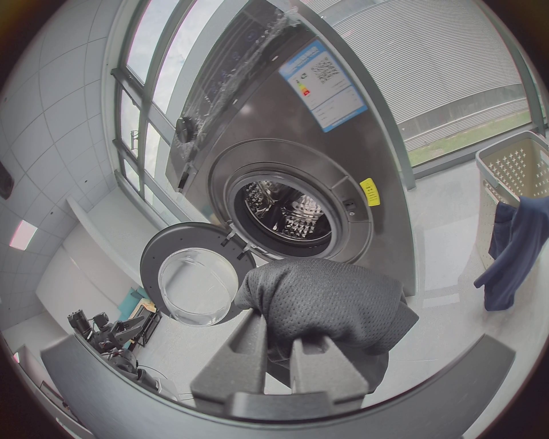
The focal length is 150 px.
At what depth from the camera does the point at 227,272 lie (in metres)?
0.500

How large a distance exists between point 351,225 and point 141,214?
14.598 feet

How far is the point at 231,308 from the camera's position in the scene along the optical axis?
0.514 m

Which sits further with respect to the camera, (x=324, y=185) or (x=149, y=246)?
(x=149, y=246)

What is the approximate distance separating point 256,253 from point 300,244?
0.179 meters

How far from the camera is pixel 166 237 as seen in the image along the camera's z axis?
1.376 ft

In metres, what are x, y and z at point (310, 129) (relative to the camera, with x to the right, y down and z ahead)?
(0.052, -0.129, 0.193)

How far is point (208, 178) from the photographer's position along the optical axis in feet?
1.205

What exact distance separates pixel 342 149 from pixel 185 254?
522 millimetres

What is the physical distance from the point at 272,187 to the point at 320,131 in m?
0.530

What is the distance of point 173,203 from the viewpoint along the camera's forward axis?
2.394m

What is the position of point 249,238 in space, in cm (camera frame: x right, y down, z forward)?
(-9.2, 7.2, 52.7)

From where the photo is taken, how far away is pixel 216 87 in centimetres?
18.2

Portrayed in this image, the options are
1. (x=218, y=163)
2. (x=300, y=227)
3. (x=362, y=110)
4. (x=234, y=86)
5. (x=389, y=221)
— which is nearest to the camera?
(x=362, y=110)

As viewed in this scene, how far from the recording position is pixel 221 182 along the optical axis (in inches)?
14.68

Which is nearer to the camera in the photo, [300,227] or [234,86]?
[234,86]

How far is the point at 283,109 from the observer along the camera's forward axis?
184 mm

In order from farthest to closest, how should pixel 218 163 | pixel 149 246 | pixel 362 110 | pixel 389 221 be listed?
pixel 149 246 → pixel 218 163 → pixel 389 221 → pixel 362 110

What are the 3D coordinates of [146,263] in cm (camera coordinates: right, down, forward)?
(-44.8, 15.9, 40.7)

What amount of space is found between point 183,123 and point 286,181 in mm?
250

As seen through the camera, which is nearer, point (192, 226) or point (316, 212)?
point (192, 226)

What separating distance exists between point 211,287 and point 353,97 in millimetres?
621

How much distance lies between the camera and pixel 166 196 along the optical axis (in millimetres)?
2320
